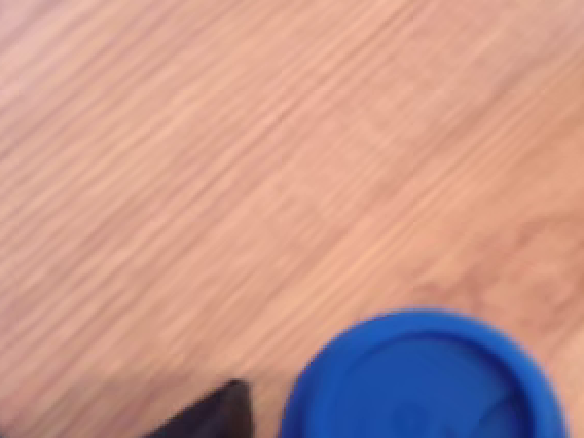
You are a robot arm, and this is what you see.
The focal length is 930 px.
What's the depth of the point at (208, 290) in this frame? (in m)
approximately 0.173 metres
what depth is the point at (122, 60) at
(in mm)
approximately 205 millimetres
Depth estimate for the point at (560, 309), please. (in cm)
approximately 16.8 centimetres
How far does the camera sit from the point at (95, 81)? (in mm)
approximately 202 millimetres
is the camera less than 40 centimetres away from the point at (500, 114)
yes
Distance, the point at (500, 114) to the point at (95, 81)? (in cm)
approximately 8.5 centimetres
